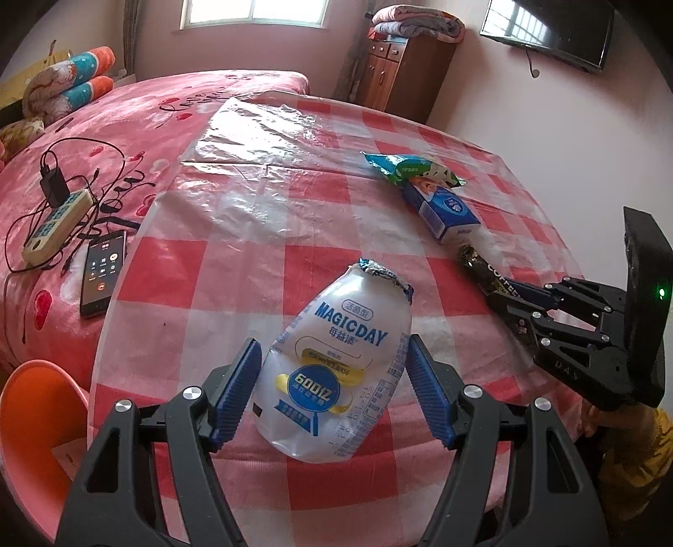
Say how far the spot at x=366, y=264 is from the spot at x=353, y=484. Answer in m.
Somewhere around 0.112 m.
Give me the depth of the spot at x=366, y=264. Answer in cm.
It's roughly 11.8 cm from the lens.
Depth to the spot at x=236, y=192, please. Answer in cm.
Maybe 20.4 cm.
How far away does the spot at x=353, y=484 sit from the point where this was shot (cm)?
9.8 cm.
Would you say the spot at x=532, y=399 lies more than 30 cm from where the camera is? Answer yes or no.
No.
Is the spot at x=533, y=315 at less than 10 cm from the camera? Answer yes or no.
No.
